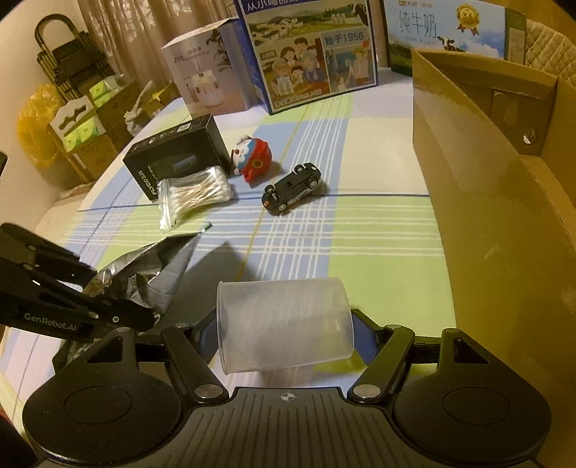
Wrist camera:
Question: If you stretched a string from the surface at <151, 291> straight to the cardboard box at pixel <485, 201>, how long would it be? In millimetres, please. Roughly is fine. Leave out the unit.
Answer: 214

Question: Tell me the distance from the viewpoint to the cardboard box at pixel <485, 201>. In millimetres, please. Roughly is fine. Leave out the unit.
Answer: 109

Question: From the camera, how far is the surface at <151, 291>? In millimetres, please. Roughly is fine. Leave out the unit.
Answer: 172

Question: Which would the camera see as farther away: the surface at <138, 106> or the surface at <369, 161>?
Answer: surface at <138, 106>

